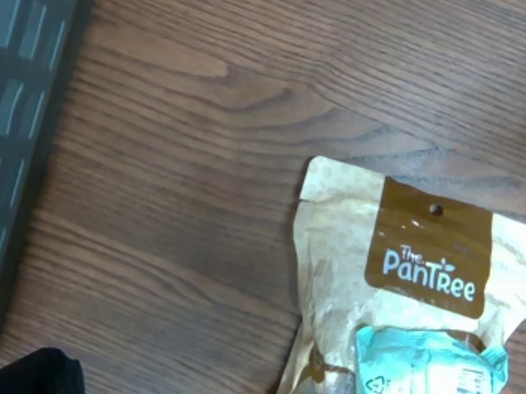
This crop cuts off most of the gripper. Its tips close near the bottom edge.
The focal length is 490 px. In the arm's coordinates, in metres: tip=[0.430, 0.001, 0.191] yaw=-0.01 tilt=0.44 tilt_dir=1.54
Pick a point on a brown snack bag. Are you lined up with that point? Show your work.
Brown snack bag: pixel (415, 262)
Where the gripper would land: (303, 264)
Error right in the image ≈ 0.059 m
Error up in the image ≈ 0.003 m
Image right, in the arm's axes = (cos(yaw), sin(yaw)) = (cos(-0.01), sin(-0.01)) = (1.000, -0.010)
Image up, in the arm's axes = (-sin(yaw), cos(yaw)) = (0.010, 1.000)
Move = error right * image right + error up * image up = 0.059 * (1.000, -0.010) + 0.003 * (0.010, 1.000) = (0.059, 0.002) m
Goal = tip + move = (0.430, 0.001) + (0.059, 0.002) = (0.489, 0.003) m
Length of the move = sqrt(0.059^2 + 0.002^2) = 0.059 m
Lined up (within 0.02 m)? 0.059 >= 0.02, so no
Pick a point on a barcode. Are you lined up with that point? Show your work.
Barcode: pixel (472, 376)
Where the gripper would land: (303, 264)
Error right in the image ≈ 0.084 m
Error up in the image ≈ -0.051 m
Image right, in the arm's axes = (cos(yaw), sin(yaw)) = (cos(-0.01), sin(-0.01)) = (1.000, -0.010)
Image up, in the arm's axes = (-sin(yaw), cos(yaw)) = (0.010, 1.000)
Move = error right * image right + error up * image up = 0.084 * (1.000, -0.010) + (-0.051) * (0.010, 1.000) = (0.083, -0.052) m
Goal = tip + move = (0.430, 0.001) + (0.083, -0.052) = (0.513, -0.051) m
Length of the move = sqrt(0.083^2 + (-0.052)^2) = 0.098 m
Lined up (within 0.02 m)? 0.098 >= 0.02, so no
